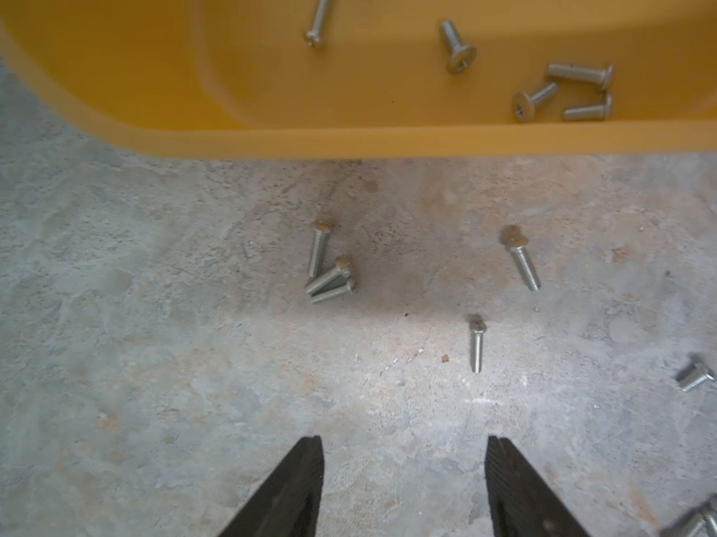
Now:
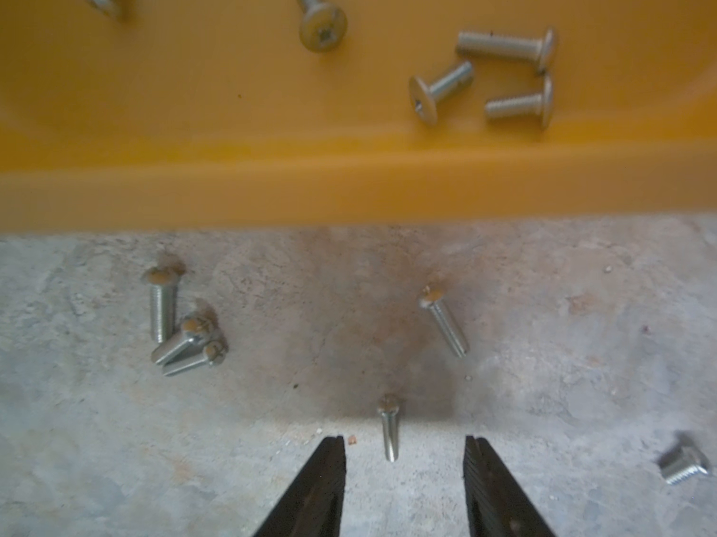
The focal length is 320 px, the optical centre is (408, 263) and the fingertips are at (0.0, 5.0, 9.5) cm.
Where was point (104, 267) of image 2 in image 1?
[274, 221]
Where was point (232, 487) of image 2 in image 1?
[347, 397]
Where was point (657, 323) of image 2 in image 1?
[676, 269]
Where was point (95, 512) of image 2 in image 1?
[235, 418]
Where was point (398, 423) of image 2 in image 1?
[481, 345]
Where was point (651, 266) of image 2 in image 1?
[672, 226]
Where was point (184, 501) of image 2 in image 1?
[308, 409]
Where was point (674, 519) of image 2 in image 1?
[688, 425]
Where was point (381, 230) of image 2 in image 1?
[481, 198]
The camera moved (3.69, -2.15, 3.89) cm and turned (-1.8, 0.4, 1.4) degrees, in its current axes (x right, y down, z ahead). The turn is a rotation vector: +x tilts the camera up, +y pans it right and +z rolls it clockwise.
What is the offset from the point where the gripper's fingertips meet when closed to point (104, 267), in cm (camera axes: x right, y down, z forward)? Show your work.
In image 1: (274, 221)
Lens distortion: small
Without the rotation = (274, 221) rotated by (1.8, -0.4, -1.4) degrees = (270, 214)
Parallax in x = 270 − 104 = 166 px
Pixels from centre = 270 − 408 = -138 px
Depth = (focal length × move right − pixels from centre × move ahead) / parallax = (320 × 3.69 − (-138) × 3.89) / 166 = (1180.8 − (-536.82)) / 166 = 1717.62 / 166 = 10.3 cm
Right of the camera = (x − centre x) × depth / focal length = (104 − 408) × 10.3 / 320 = -9.8 cm
Down from the camera = (y − centre y) × depth / focal length = (267 − 263) × 10.3 / 320 = 0.1 cm
From the fingertips = (right, down, depth) − fingertips = (-9.8, 0.1, 10.3) − (0.0, 5.0, 9.5) = (-9.8, -4.9, 0.8) cm
Between the fingers? no
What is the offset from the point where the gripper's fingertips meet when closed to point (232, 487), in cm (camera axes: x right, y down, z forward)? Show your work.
In image 1: (347, 397)
Lens distortion: small
Without the rotation = (347, 397) rotated by (1.8, -0.4, -1.4) degrees = (349, 387)
Parallax in x = 349 − 232 = 117 px
Pixels from centre = 349 − 408 = -59 px
Depth = (focal length × move right − pixels from centre × move ahead) / parallax = (320 × 3.69 − (-59) × 3.89) / 117 = (1180.8 − (-229.51)) / 117 = 1410.31 / 117 = 12.1 cm
Right of the camera ≈ -6.7 cm
Down from the camera ≈ 7.9 cm
From the fingertips = (right, down, depth) − fingertips = (-6.7, 7.9, 12.1) − (0.0, 5.0, 9.5) = (-6.7, 2.9, 2.6) cm
Between the fingers? no
